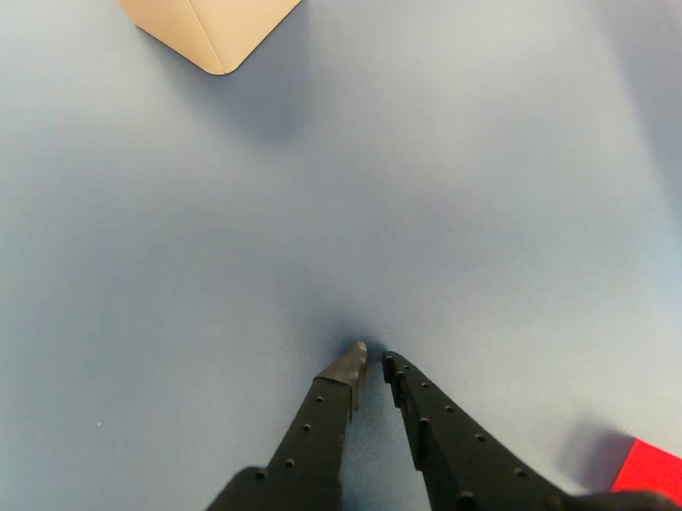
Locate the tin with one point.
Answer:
(213,33)

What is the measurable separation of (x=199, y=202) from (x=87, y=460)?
0.13 metres

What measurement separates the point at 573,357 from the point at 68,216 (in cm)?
24.9

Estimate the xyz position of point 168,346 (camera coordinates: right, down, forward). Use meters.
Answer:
(-0.076, 0.042, 0.122)

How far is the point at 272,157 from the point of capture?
130mm

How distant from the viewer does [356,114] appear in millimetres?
132

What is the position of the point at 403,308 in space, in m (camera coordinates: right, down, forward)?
(0.032, 0.025, 0.122)

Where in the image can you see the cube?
[652,471]

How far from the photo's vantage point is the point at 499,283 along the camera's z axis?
0.399 ft

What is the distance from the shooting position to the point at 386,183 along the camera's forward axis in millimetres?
127

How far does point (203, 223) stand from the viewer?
127 mm

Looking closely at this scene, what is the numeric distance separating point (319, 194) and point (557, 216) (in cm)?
11.4

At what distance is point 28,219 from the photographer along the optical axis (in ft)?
0.42

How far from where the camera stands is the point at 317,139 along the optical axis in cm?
13.1

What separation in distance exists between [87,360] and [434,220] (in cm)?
17.6

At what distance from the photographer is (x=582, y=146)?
12.7 cm
